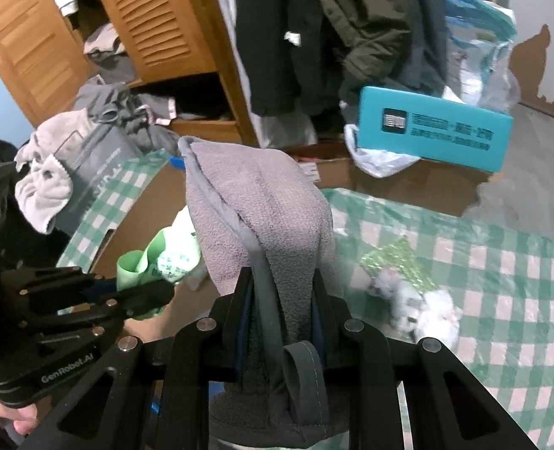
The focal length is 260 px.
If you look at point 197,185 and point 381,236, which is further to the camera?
point 381,236

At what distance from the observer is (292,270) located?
0.347ft

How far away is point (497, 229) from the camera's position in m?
0.288

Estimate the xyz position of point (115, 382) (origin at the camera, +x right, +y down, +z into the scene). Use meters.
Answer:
(-0.044, 0.043, 0.051)

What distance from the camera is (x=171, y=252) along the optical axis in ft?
0.505

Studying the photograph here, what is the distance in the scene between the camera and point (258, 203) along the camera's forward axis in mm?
123

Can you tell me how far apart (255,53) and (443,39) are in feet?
1.326

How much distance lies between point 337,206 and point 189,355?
0.340 m

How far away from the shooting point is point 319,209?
136 millimetres

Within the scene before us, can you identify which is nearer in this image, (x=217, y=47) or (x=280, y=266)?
(x=280, y=266)

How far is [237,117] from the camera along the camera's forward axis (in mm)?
823

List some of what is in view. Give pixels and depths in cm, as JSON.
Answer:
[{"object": "grey oven mitt", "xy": [261, 199], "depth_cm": 12.6}]

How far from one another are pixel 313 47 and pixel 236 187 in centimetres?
49.7

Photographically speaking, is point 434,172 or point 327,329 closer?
point 327,329

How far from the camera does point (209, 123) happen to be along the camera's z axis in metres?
0.887

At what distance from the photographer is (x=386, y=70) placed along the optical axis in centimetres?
40.2

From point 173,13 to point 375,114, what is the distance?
619mm

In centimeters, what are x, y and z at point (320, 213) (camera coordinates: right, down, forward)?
(2.3, -0.6, 13.4)
